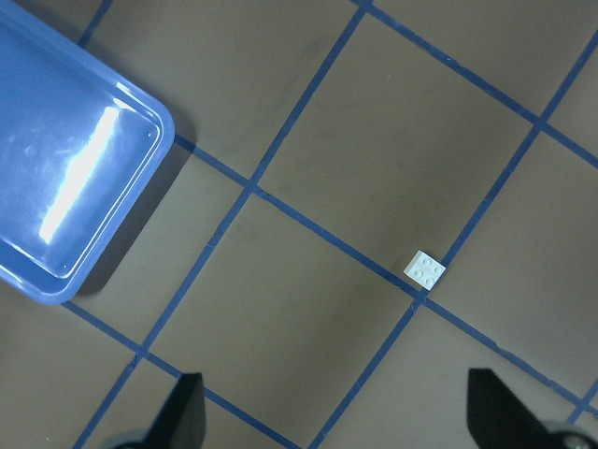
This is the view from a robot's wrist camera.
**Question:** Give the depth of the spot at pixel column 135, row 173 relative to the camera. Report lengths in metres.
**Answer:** It's 0.50 m away.

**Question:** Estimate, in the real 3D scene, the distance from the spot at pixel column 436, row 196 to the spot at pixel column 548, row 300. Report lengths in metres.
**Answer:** I get 0.18 m.

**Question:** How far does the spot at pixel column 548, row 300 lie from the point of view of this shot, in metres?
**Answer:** Maybe 0.51 m.

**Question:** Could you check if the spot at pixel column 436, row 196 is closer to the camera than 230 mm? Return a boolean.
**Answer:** false

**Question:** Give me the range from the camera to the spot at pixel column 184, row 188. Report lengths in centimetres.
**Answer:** It's roughly 50 cm from the lens.

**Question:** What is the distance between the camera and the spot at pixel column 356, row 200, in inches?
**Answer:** Around 20 in.

